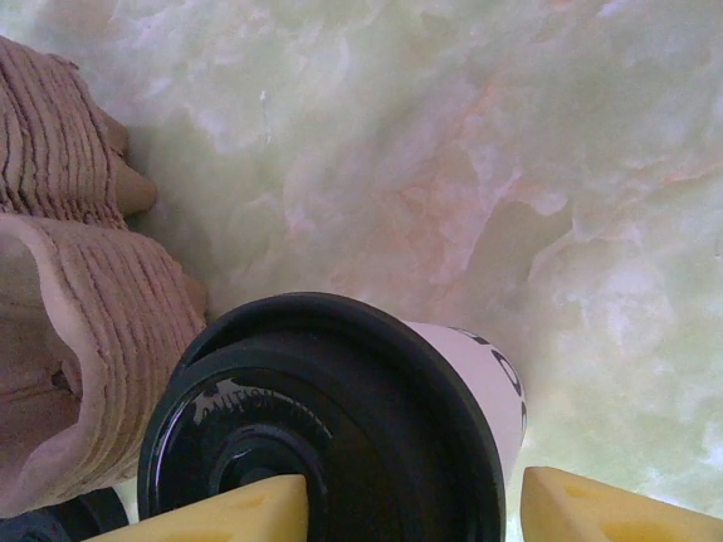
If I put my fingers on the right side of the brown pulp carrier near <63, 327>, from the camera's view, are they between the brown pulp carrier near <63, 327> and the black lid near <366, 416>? yes
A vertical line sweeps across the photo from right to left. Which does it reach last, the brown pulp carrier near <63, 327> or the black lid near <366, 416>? the brown pulp carrier
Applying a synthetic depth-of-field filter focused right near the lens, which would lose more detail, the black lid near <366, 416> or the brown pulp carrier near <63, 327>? the brown pulp carrier
